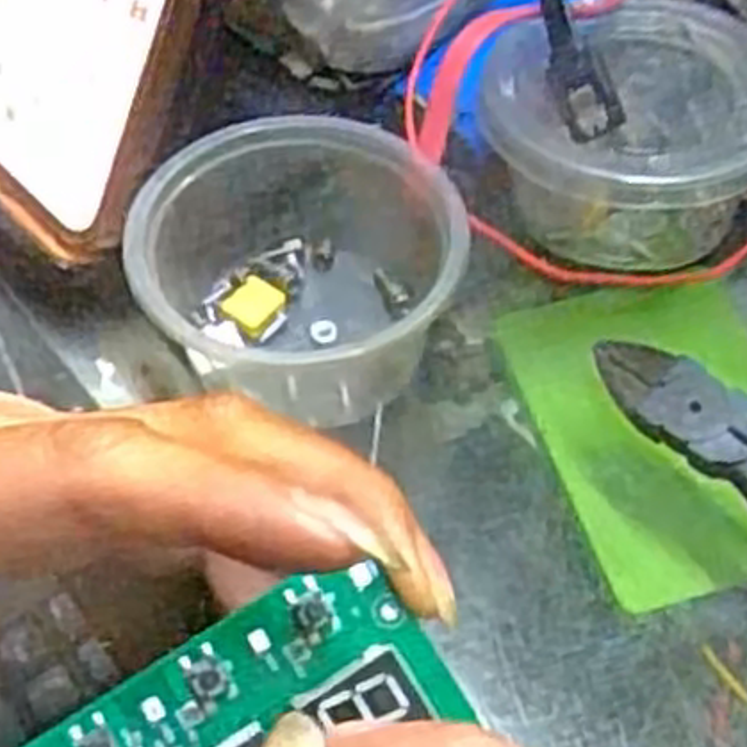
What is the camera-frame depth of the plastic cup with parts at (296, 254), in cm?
31.2
